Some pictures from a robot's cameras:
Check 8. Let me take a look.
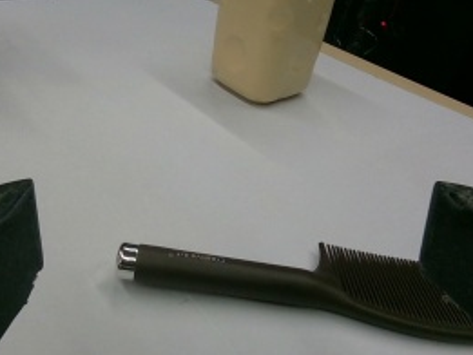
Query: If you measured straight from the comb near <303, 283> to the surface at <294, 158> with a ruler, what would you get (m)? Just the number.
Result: 0.135
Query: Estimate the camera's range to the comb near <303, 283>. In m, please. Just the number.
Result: 0.205
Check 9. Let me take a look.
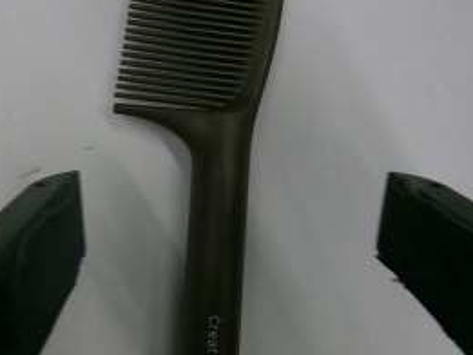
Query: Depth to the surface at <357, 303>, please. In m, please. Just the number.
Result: 0.153
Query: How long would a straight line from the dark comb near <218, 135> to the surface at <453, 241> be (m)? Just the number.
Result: 0.069
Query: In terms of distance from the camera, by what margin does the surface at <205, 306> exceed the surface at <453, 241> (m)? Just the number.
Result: 0.043
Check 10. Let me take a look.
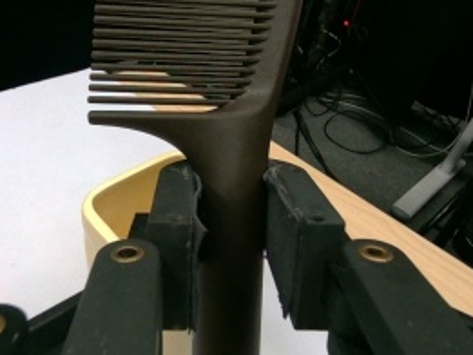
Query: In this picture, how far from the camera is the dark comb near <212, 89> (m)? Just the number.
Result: 0.097
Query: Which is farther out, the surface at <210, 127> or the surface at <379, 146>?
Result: surface at <379, 146>
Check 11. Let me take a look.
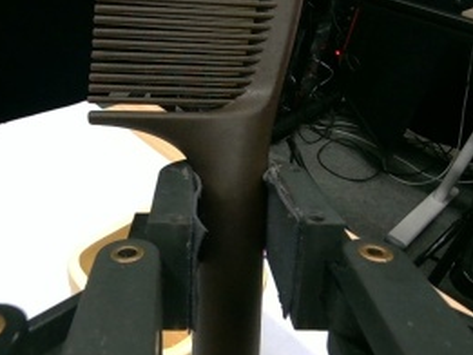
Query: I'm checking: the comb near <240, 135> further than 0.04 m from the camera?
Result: yes
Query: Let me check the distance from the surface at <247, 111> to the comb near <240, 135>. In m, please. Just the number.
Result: 0.006
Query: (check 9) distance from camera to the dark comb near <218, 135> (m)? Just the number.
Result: 0.122
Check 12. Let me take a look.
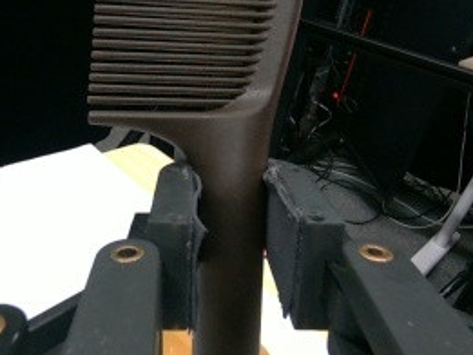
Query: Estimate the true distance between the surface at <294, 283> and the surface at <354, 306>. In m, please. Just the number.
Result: 0.016
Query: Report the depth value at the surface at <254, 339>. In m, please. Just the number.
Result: 0.114
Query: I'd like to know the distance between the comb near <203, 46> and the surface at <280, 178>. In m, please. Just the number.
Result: 0.036
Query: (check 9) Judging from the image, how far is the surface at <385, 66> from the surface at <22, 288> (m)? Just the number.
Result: 0.143
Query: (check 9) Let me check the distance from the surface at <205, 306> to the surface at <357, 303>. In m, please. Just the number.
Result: 0.064
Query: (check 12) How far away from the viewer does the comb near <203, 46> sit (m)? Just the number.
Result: 0.093
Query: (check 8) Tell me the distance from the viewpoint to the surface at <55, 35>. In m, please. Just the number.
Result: 0.445
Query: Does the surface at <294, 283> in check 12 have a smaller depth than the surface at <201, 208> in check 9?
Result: yes
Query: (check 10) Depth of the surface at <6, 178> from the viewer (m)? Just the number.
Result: 0.354
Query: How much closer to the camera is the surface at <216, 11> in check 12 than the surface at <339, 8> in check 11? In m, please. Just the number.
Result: 1.746
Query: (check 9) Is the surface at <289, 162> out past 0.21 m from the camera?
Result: no
